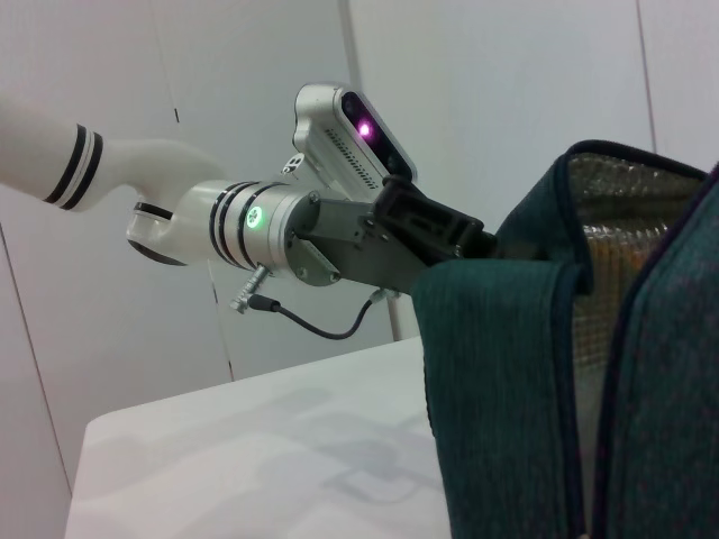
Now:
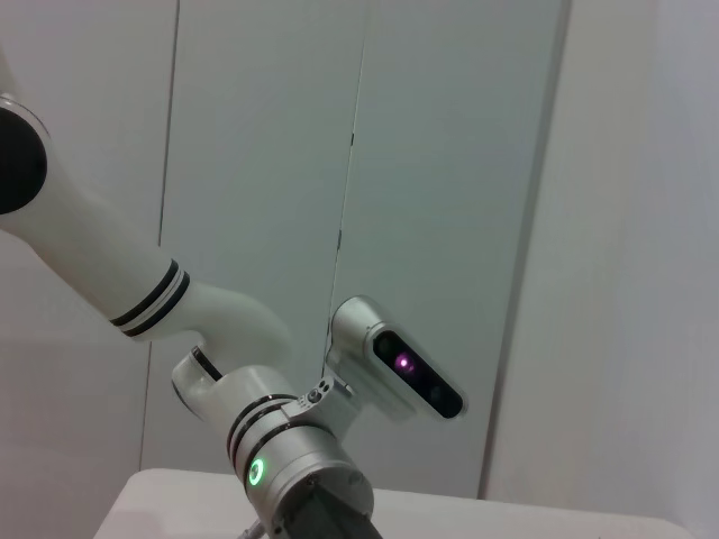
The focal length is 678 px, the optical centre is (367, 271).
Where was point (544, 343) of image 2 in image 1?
hidden
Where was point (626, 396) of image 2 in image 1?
[500, 216]
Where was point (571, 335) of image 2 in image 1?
[438, 196]
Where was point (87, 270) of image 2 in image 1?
[1, 152]
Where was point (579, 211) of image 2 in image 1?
[408, 87]
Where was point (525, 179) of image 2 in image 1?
[350, 86]
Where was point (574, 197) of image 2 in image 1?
[399, 77]
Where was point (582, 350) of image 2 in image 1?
[451, 203]
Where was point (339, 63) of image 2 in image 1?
[136, 25]
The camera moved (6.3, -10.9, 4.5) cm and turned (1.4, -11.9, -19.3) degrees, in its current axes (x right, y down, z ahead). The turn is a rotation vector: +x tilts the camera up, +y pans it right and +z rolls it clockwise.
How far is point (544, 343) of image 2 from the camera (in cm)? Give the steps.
Match in image 1: hidden, so can't triangulate
Estimated depth ≈ 113.9 cm
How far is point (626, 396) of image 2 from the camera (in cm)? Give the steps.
Match in image 1: (500, 216)
Lens distortion: small
Without the rotation = (500, 216) rotated by (-1.4, 11.9, 19.3) degrees = (661, 304)
Parallax in y = 304 - 396 = -92 px
Pixels from centre = 304 - 271 = 33 px
Depth = (focal length · move down - pixels from centre · move ahead) / parallax = (678 · (-10.9) - 33 · 4.5) / (-92) = (-7390.2 - 148.5) / (-92) = -7538.7 / (-92) = 81.9 cm
